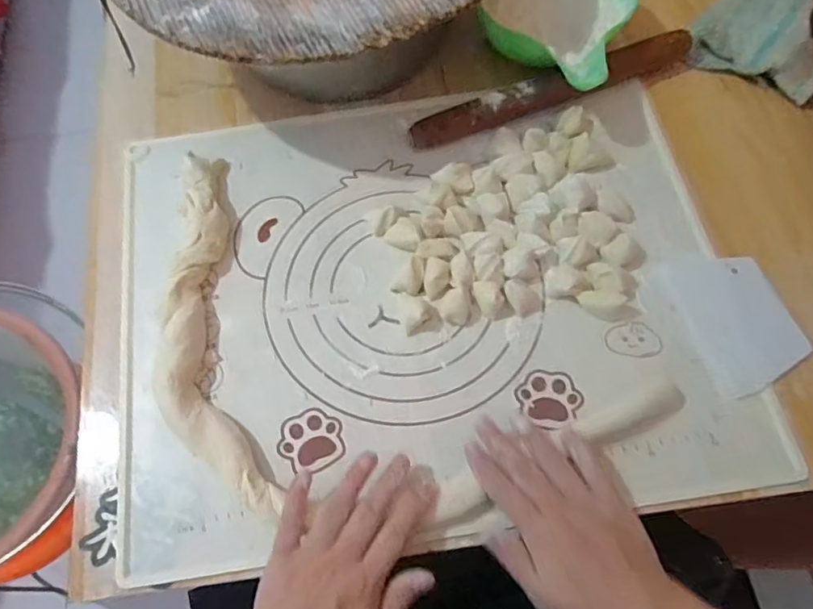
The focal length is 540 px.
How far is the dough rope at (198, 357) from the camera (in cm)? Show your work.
Edges: (193, 155), (254, 513)
True size ≈ 29.8 cm
Apparent size = sqrt((254 - 193)^2 + (513 - 155)^2) = 363 px
Distance from the camera = focal length * true size / apparent size = 540 * 29.8 / 363 = 44.3 cm
